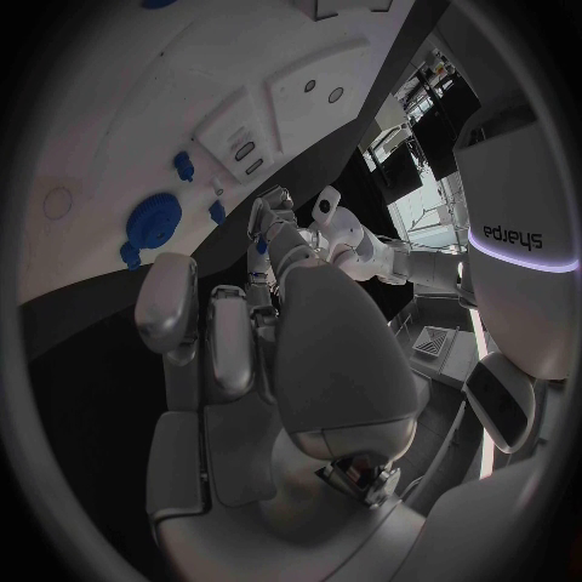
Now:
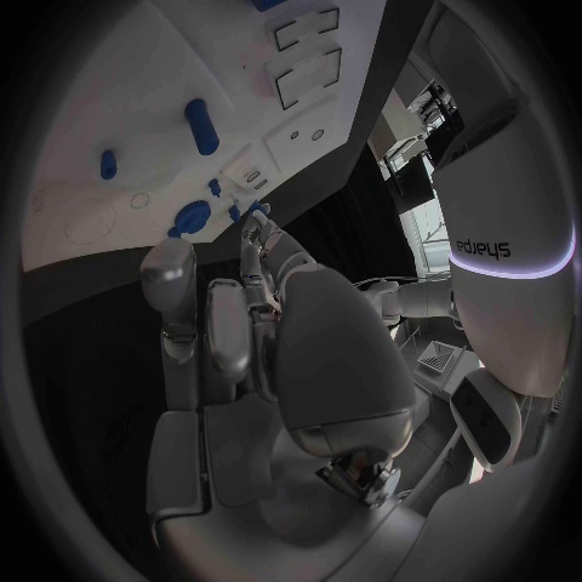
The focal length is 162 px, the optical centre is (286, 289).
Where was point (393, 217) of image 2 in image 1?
[381, 208]
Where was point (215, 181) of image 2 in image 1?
[184, 155]
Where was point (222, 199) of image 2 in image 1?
[197, 189]
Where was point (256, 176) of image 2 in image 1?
[249, 151]
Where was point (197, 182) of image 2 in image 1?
[153, 158]
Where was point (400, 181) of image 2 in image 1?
[386, 171]
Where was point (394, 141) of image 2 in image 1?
[379, 131]
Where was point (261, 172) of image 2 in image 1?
[256, 145]
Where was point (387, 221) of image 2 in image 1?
[375, 211]
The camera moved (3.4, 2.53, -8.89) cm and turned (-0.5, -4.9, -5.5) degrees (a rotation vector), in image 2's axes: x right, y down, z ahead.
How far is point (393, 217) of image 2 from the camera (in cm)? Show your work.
In image 1: (381, 208)
Lens distortion: too large to triangulate
Depth ~ 128.5 cm
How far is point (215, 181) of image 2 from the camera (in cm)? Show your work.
In image 1: (184, 155)
Lens distortion: too large to triangulate
Depth ~ 19.6 cm
